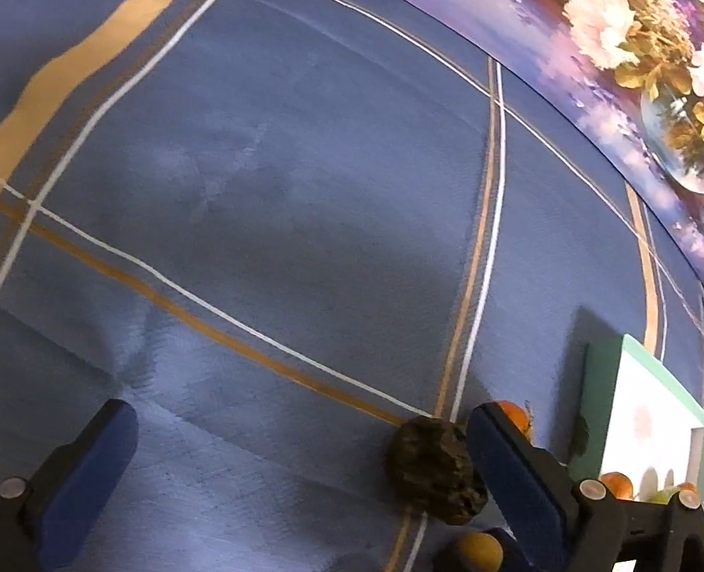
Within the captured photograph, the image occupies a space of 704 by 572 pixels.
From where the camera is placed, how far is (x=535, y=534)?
0.070 meters

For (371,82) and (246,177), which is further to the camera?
(371,82)

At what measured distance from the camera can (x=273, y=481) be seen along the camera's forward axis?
0.132 meters

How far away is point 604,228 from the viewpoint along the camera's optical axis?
0.280m

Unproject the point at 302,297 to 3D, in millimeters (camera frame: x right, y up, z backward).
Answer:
(-19, -5, -157)

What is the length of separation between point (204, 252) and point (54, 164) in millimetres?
76

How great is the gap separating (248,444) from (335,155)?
0.132 metres

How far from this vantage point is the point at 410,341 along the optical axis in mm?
173

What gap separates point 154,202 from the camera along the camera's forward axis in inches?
5.49

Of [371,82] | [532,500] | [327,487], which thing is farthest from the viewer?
[371,82]

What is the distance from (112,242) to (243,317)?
5.8 centimetres

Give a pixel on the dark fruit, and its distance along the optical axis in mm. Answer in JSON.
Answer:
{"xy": [437, 471], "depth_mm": 132}

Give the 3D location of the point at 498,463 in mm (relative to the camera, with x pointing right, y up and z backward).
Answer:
(39, -45, -92)

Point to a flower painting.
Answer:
(650, 23)

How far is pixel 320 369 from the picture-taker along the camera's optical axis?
0.498 feet

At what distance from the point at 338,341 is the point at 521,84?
287mm

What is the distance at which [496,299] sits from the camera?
0.662 feet

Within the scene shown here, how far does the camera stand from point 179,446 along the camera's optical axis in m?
0.121

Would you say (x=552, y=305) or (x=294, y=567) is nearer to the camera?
(x=294, y=567)
